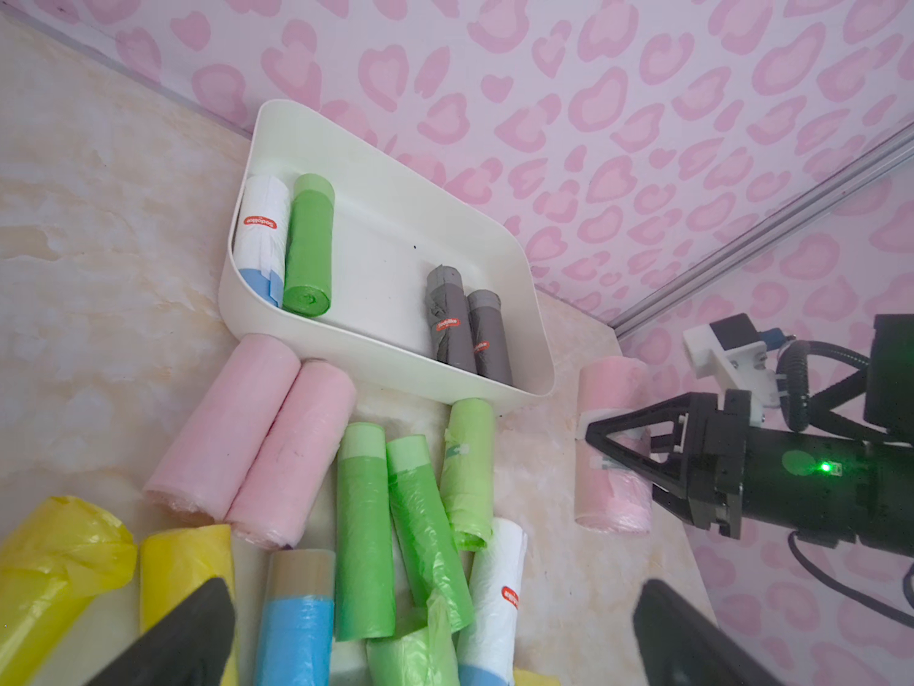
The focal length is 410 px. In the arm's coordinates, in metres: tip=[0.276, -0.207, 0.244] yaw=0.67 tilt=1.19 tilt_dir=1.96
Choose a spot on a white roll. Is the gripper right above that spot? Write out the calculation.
White roll: at (497, 576)
Spot straight below the gripper: (206, 655)
Gap right in the picture ≈ 0.204 m
Gap up in the picture ≈ 0.058 m
Picture right, in the arm's axes = (cos(yaw), sin(yaw)) = (cos(0.67), sin(0.67)) = (0.784, 0.621)
Picture up, in the arm's axes = (-sin(yaw), cos(yaw)) = (-0.621, 0.784)
Move = gap right × picture right + gap up × picture up = 0.204 × (0.784, 0.621) + 0.058 × (-0.621, 0.784) = (0.124, 0.172) m
Goal = tip + move = (0.276, -0.207) + (0.124, 0.172) = (0.400, -0.035) m
Length of the move = √(0.124² + 0.172²) = 0.212 m
Lined up (within 0.02 m)? 0.212 ≥ 0.02, so no
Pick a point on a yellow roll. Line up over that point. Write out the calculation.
Yellow roll: at (186, 556)
Spot straight below the gripper: (206, 655)
Gap right in the picture ≈ -0.032 m
Gap up in the picture ≈ 0.040 m
Picture right, in the arm's axes = (cos(yaw), sin(yaw)) = (cos(0.67), sin(0.67)) = (0.784, 0.621)
Picture up, in the arm's axes = (-sin(yaw), cos(yaw)) = (-0.621, 0.784)
Move = gap right × picture right + gap up × picture up = -0.032 × (0.784, 0.621) + 0.040 × (-0.621, 0.784) = (-0.050, 0.011) m
Goal = tip + move = (0.276, -0.207) + (-0.050, 0.011) = (0.226, -0.196) m
Length of the move = √((-0.050)² + 0.011²) = 0.051 m
Lined up before the move (within 0.02 m)? 0.051 ≥ 0.02, so no
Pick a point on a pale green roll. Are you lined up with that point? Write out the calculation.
Pale green roll: at (468, 461)
Spot straight below the gripper: (206, 655)
Gap right in the picture ≈ 0.175 m
Gap up in the picture ≈ 0.147 m
Picture right, in the arm's axes = (cos(yaw), sin(yaw)) = (cos(0.67), sin(0.67)) = (0.784, 0.621)
Picture up, in the arm's axes = (-sin(yaw), cos(yaw)) = (-0.621, 0.784)
Move = gap right × picture right + gap up × picture up = 0.175 × (0.784, 0.621) + 0.147 × (-0.621, 0.784) = (0.046, 0.224) m
Goal = tip + move = (0.276, -0.207) + (0.046, 0.224) = (0.322, 0.017) m
Length of the move = √(0.046² + 0.224²) = 0.229 m
Lined up (within 0.02 m)? 0.229 ≥ 0.02, so no
